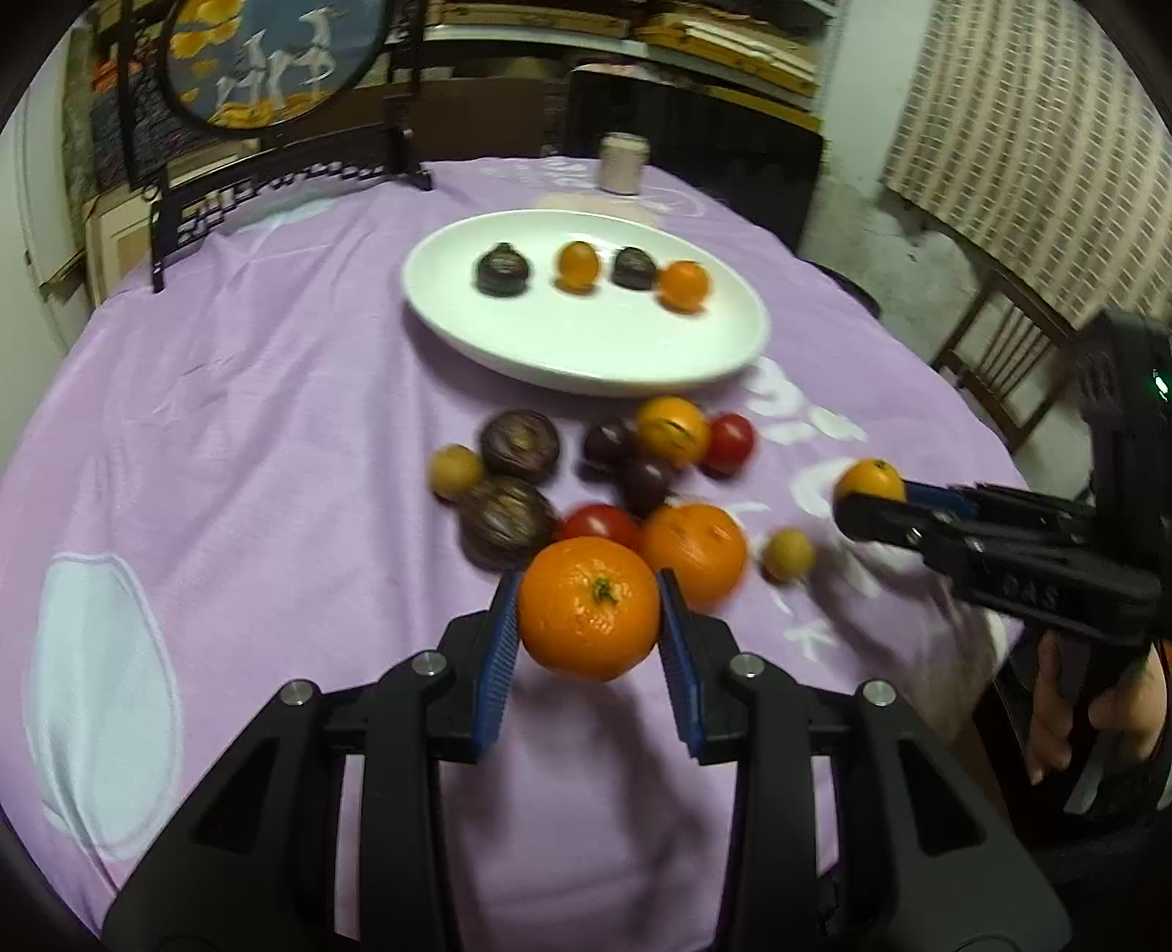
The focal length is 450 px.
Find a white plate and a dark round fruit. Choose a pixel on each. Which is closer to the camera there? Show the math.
White plate: at (608, 342), depth ≈ 28.3 cm
Dark round fruit: at (608, 444), depth ≈ 20.1 cm
Comparison: 20.1 < 28.3
Closer: dark round fruit
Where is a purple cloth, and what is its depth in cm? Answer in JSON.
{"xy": [221, 520], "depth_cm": 15.6}
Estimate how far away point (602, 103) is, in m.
0.937
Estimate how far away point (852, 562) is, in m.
0.204
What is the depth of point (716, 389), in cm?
27.8
